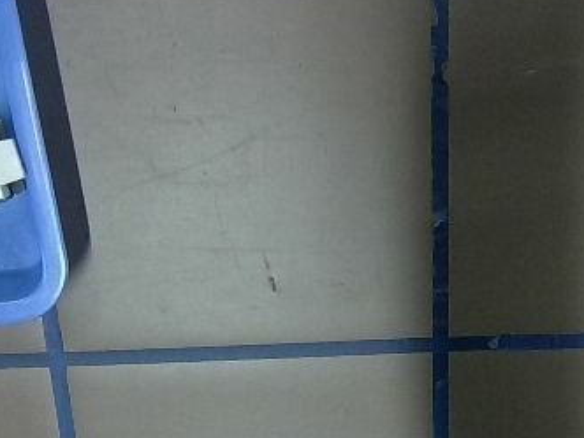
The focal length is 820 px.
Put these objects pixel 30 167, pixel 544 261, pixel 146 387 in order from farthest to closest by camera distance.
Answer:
pixel 146 387
pixel 544 261
pixel 30 167

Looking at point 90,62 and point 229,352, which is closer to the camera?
point 90,62

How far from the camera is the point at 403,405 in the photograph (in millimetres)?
514

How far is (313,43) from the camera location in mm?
462

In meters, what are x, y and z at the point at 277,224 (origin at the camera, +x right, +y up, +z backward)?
(-0.009, -0.003, -0.489)

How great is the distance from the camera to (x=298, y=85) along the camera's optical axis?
1.535ft

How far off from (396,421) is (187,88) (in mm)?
245

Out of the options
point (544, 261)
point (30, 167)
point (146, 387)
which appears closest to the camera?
point (30, 167)

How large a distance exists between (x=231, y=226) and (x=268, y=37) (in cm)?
11.1

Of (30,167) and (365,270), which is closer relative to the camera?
(30,167)

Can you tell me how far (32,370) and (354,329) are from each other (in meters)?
0.205

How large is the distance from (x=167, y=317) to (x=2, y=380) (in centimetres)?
11.6

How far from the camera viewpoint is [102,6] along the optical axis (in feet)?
1.518

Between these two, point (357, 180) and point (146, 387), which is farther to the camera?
point (146, 387)

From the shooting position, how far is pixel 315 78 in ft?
1.530

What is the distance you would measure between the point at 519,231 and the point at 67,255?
26.4cm

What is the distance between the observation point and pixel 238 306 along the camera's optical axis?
1.652 feet

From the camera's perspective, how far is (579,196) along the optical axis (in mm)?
475

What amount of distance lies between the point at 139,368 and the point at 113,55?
192 millimetres

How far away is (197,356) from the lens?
1.684 feet

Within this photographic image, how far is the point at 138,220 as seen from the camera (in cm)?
49.3

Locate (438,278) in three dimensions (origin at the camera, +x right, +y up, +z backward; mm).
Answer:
(90, -36, -492)

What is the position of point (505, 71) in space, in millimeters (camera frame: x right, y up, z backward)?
(121, 83, -460)
